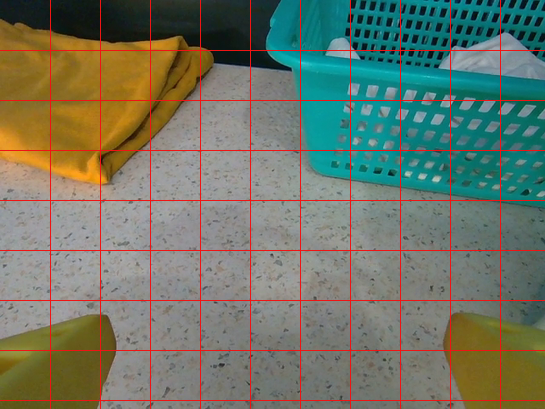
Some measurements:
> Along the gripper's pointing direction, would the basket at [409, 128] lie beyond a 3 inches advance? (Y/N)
Y
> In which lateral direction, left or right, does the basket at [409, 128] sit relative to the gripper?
Right
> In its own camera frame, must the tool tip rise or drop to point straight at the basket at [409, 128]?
Up
